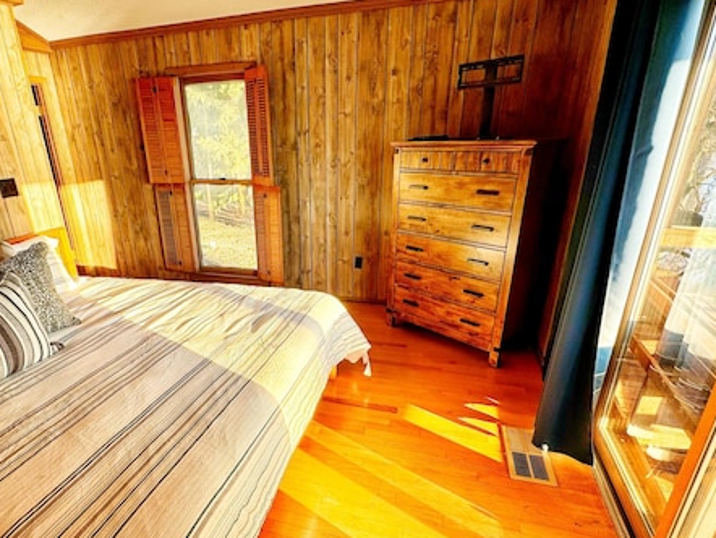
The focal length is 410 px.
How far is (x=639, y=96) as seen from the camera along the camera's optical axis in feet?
5.37

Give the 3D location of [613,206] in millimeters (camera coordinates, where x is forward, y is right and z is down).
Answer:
(1732, 949, -224)

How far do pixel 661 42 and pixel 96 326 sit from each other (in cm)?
242

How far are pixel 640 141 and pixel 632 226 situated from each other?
0.30m

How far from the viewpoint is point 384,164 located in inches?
137

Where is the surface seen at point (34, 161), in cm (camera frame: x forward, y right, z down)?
(238, -204, -67)

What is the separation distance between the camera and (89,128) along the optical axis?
386cm

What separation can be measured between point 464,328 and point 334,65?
2.26 metres

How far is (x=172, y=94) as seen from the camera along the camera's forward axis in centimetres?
351

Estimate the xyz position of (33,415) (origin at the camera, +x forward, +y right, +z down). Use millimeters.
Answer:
(1139, -1040, 467)

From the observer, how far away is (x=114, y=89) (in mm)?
3726

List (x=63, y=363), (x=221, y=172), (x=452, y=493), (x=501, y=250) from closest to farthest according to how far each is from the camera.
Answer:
(x=63, y=363) < (x=452, y=493) < (x=501, y=250) < (x=221, y=172)

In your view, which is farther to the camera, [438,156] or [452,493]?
[438,156]

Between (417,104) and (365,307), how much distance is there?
1.68m

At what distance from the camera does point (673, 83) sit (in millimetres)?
1544

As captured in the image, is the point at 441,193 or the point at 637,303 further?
the point at 441,193

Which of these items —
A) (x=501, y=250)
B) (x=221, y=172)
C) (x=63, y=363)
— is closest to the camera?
(x=63, y=363)

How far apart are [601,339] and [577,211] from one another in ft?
1.92

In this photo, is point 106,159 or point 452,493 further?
point 106,159

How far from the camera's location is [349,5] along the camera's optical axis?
3.22 m

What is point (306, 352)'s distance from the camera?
169 cm

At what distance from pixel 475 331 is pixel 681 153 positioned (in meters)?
1.40

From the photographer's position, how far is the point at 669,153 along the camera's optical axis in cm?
174
